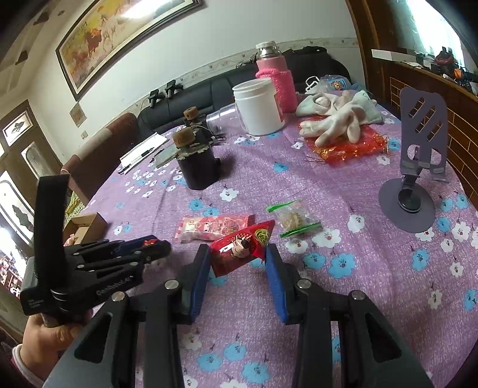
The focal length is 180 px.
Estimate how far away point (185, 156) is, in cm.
25.4
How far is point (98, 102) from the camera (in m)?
1.462
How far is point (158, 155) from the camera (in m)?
0.473
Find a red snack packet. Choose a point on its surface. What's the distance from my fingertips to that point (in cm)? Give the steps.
Where the fingertips would meet: at (239, 251), depth ~ 12.9 cm
Red snack packet: at (233, 251), depth ~ 11.7 cm
Forward = object depth - fingertip depth = 11.7 - 12.9 = -1.2 cm
Right of the fingertips ~ -0.4 cm
Down from the fingertips ~ -0.4 cm
Total distance = sqrt(forward**2 + right**2 + down**2) = sqrt((-1.2)**2 + (-0.4)**2 + (-0.4)**2) = 1.3 cm
